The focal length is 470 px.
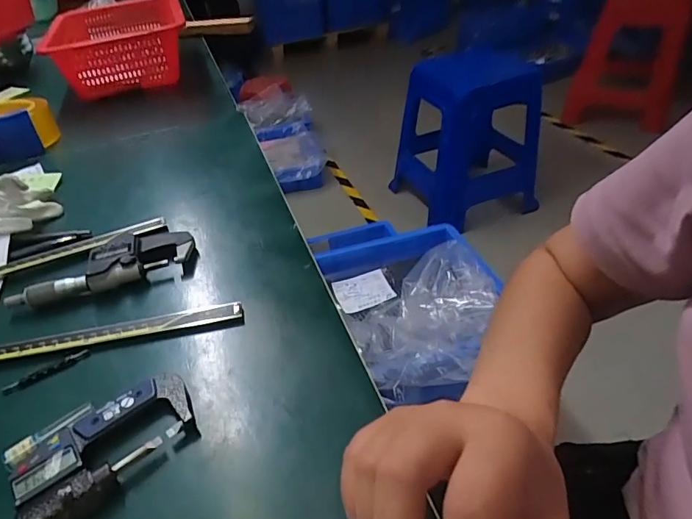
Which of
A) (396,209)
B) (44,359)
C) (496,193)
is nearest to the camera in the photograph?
(44,359)

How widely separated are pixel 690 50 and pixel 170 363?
1.934 metres

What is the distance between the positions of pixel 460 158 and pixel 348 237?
2.047 feet

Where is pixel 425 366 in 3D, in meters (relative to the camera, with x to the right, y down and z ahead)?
(0.109, 0.149, 0.674)

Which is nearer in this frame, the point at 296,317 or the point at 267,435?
the point at 267,435

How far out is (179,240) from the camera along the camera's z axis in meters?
0.423

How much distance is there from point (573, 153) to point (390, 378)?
1.473 metres

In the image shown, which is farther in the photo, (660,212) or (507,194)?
(507,194)

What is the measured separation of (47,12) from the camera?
105.3cm

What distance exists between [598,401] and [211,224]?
1.432 ft

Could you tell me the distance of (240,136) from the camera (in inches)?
23.58

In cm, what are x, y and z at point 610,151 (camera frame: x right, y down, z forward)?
(93.0, -38.5, 177.7)

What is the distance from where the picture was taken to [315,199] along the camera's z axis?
1767 mm

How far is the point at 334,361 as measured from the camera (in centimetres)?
32.6

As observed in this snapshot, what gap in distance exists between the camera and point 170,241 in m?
0.423

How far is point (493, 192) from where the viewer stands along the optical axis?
149.5 centimetres

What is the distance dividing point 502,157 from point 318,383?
158.9 cm

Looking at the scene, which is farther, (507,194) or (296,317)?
(507,194)

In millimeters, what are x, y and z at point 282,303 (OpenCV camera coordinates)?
(-51, 35, 373)

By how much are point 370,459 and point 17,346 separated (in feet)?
0.994

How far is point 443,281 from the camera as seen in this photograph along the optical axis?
76.4 centimetres

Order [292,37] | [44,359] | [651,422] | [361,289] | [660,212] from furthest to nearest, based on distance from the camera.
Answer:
[292,37]
[361,289]
[651,422]
[44,359]
[660,212]

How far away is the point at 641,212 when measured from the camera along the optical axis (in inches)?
11.09
